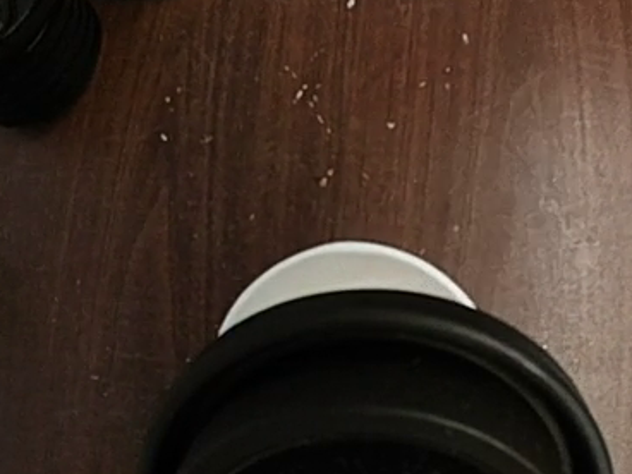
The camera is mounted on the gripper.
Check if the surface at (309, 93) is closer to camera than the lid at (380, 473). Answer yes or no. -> no
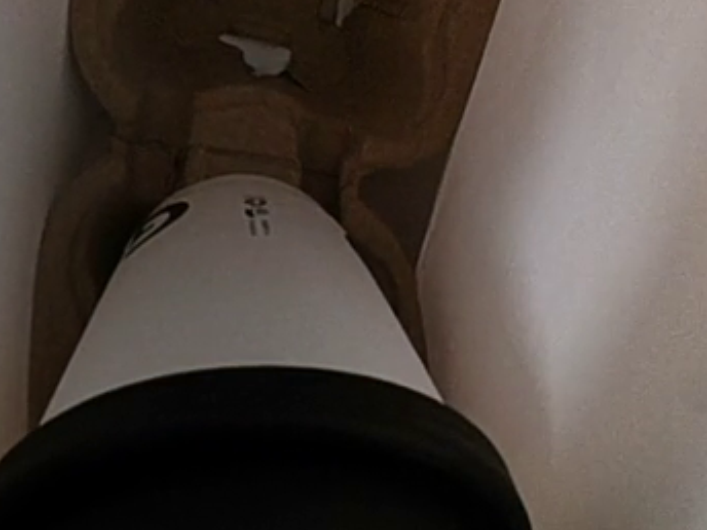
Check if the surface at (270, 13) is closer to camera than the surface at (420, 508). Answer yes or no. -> no
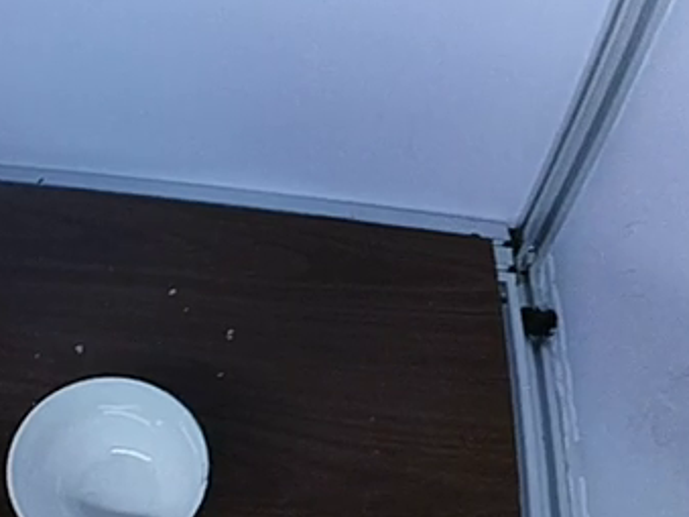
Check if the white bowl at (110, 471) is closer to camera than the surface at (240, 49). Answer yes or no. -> yes
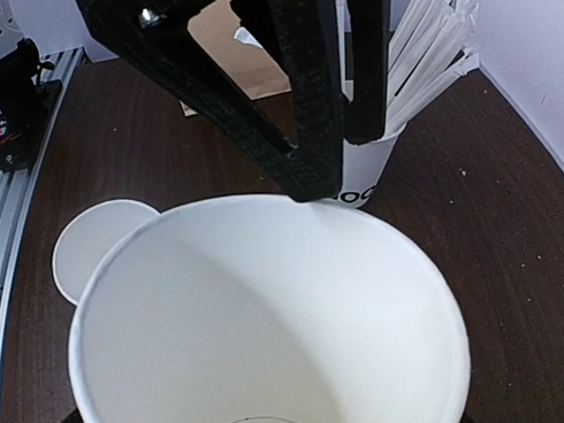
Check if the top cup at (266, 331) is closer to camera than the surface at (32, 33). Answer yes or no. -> yes
